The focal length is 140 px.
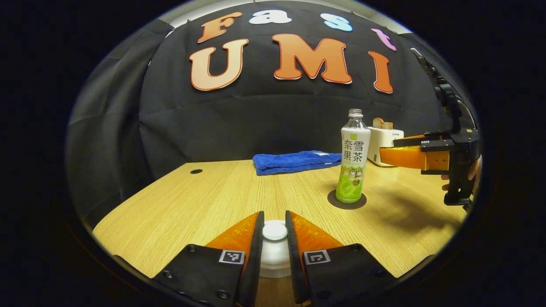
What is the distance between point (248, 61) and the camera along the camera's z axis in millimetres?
497

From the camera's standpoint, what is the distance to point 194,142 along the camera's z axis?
24.44 inches

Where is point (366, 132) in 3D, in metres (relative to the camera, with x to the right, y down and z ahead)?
(0.172, -0.044, 0.213)

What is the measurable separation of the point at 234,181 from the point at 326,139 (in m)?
0.459

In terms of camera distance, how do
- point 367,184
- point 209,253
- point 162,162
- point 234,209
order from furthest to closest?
point 162,162 > point 367,184 > point 234,209 > point 209,253

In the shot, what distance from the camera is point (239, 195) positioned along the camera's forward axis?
0.352m

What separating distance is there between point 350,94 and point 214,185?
71.0 centimetres

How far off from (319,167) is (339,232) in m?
0.353

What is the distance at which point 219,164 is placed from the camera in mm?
626

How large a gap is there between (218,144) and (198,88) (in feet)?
1.088

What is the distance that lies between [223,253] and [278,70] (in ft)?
2.182

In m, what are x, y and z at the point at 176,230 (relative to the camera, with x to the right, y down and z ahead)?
(-0.189, 0.168, 0.183)

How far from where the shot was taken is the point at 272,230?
0.107 metres

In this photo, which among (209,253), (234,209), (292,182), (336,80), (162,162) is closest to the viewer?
(209,253)

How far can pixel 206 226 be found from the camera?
214mm

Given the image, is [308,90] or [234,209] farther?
[308,90]

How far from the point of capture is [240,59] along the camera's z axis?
493 millimetres

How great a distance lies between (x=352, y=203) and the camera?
258 millimetres

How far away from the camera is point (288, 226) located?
11.0cm

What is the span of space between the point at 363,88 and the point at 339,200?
1.986ft

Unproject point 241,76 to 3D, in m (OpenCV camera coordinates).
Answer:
(-0.141, -0.393, 0.527)

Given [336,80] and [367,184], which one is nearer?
[367,184]

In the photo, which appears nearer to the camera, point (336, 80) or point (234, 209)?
point (234, 209)
